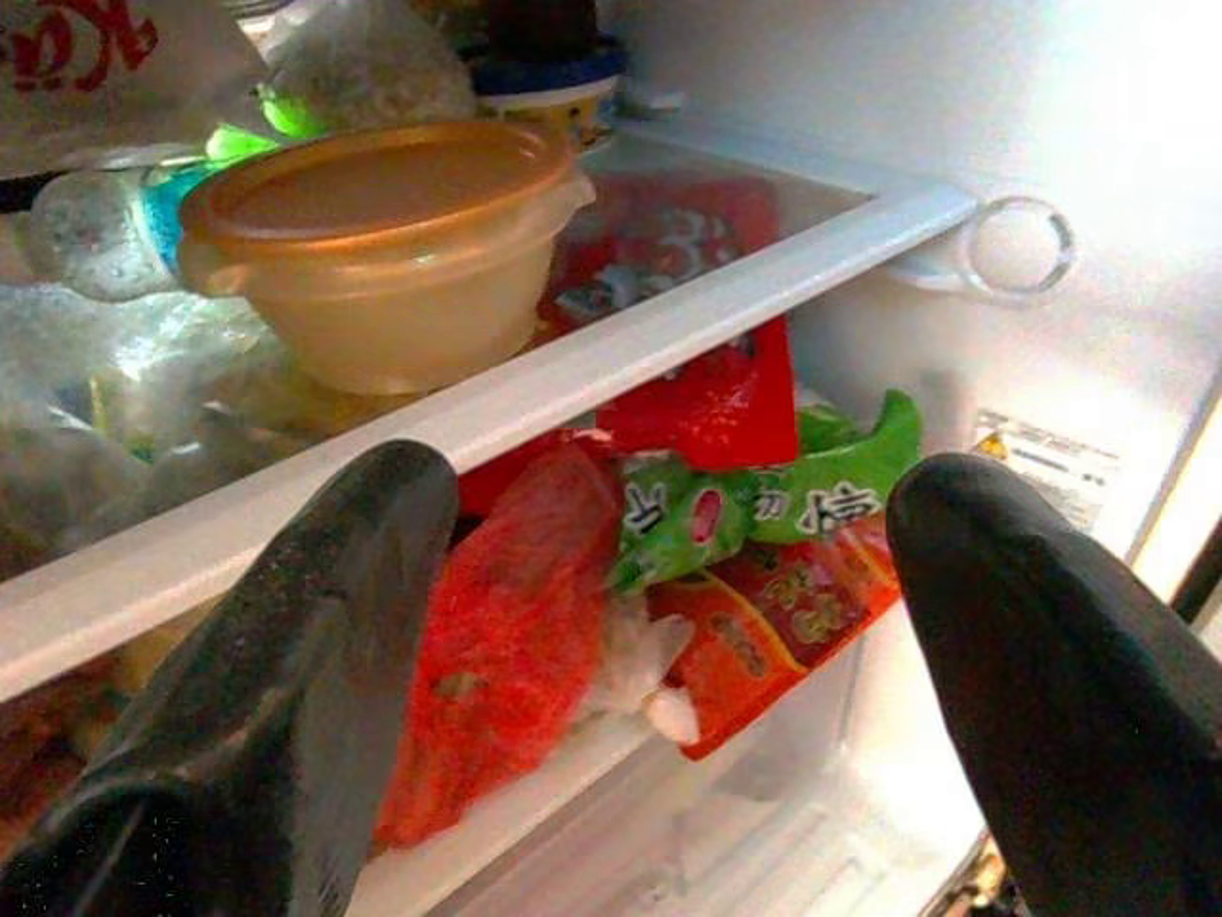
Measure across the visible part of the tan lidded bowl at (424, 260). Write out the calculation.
Actual span ~ 11.1 cm
Edges: (189, 288), (555, 245)
Apparent span = sqrt((555 - 189)**2 + (288 - 245)**2) = 369 px
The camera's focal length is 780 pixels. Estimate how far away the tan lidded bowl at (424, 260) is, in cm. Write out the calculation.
Distance from the camera = focal length * actual span / apparent span = 780 * 11.1 / 369 = 23.5 cm
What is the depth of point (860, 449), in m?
0.362
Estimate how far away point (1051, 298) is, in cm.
34.9
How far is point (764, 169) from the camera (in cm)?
40.5
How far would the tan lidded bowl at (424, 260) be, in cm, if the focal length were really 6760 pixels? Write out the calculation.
Distance from the camera = focal length * actual span / apparent span = 6760 * 11.1 / 369 = 203.3 cm
